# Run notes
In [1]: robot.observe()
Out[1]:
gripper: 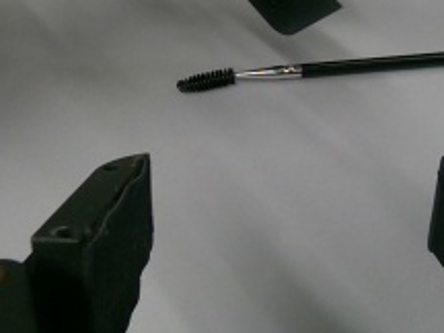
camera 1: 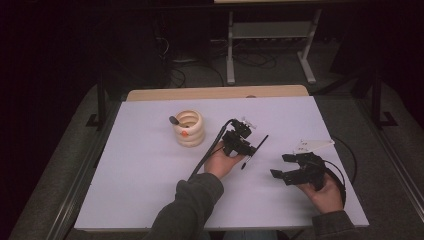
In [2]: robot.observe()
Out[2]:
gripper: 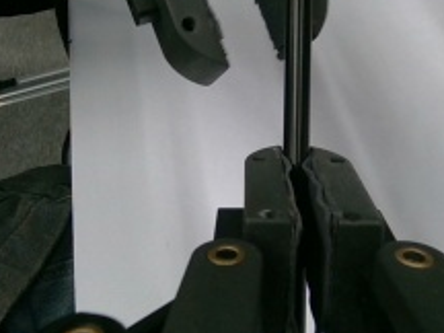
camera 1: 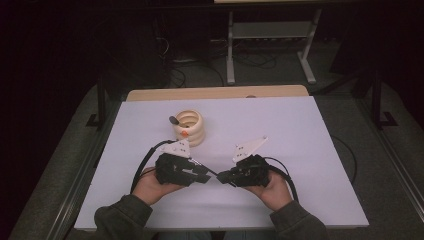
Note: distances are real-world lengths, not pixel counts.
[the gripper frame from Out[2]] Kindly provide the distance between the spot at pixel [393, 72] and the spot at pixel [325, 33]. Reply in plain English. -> Just about 50mm.
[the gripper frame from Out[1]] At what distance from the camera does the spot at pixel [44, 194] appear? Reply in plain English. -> Close to 189mm.
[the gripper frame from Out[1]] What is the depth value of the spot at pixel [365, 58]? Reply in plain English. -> Roughly 197mm from the viewpoint.
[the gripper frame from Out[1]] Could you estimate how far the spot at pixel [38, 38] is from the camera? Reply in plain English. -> Close to 239mm.
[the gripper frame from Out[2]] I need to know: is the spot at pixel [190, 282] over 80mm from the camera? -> no
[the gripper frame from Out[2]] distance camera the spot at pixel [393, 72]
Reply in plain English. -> That's 237mm.
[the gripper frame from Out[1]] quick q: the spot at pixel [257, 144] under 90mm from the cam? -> no
